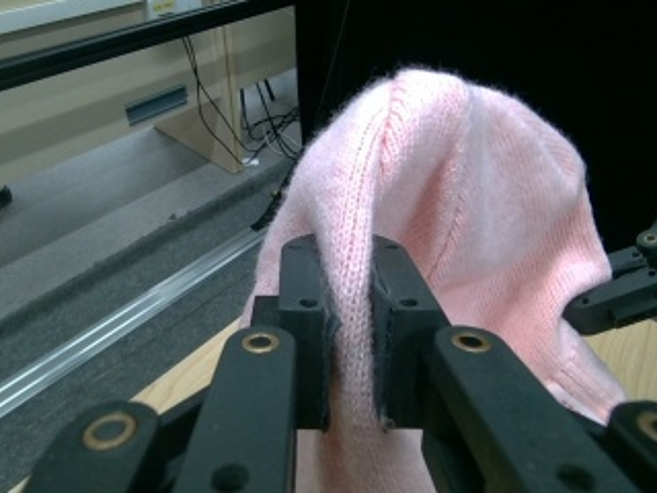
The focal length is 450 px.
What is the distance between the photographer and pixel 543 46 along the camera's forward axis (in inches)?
42.93

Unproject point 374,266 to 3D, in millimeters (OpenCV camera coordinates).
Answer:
(10, 4, 96)

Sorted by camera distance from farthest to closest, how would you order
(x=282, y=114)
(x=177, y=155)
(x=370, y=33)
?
1. (x=282, y=114)
2. (x=177, y=155)
3. (x=370, y=33)

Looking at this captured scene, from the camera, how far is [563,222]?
18.7 cm

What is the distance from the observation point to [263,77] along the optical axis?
1616mm

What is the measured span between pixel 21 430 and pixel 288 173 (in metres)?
1.164

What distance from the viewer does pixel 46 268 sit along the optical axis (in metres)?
1.292

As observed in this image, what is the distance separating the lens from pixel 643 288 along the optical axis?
0.630ft

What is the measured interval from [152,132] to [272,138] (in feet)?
1.734

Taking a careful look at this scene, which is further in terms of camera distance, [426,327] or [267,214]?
[267,214]

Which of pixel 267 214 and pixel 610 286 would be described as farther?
pixel 267 214

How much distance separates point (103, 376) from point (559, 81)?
4.361ft

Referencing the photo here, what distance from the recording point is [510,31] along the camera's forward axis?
1.111 m

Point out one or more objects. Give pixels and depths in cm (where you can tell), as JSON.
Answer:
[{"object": "pink beanie", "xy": [465, 216]}, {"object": "metal rail", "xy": [62, 360], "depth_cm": 106.6}]

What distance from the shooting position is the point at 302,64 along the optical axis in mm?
1419

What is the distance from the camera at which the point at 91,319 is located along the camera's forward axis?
3.838 feet

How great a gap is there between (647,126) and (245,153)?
129.1cm

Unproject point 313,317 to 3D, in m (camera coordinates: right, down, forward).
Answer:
(-0.003, 0.013, 0.079)
